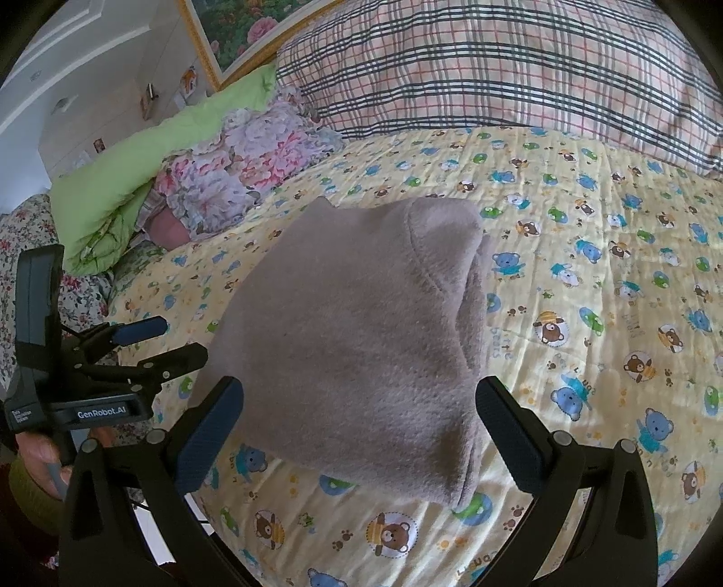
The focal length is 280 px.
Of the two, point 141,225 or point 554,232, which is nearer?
point 554,232

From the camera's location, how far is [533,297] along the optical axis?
8.15 inches

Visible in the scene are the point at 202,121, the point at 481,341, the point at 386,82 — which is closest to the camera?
the point at 481,341

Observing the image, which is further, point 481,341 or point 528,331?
point 528,331

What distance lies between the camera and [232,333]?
212 millimetres

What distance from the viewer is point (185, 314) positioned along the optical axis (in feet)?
1.16

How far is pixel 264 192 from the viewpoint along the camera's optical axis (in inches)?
22.52

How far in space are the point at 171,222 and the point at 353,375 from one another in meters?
0.64

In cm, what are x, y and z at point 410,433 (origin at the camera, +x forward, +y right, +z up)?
(13.3, 2.8, -7.1)

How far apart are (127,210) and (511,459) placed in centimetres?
72.2

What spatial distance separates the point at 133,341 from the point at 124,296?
0.39 m

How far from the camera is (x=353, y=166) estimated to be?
50.3 centimetres

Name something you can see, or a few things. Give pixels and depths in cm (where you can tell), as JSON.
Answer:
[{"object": "grey fleece garment", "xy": [361, 339], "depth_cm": 16.1}, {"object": "yellow bear-print quilt", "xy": [587, 294], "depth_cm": 19.2}, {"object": "green quilt", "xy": [135, 158]}, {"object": "crumpled floral cloth", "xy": [235, 171], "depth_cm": 53.7}, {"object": "plaid pillow", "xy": [519, 67]}]

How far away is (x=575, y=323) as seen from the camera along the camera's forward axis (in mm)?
178

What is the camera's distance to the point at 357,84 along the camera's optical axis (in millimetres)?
476

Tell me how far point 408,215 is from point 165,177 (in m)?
0.55

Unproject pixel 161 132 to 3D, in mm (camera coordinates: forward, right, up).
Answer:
(434, -454, 384)

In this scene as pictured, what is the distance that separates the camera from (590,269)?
207mm
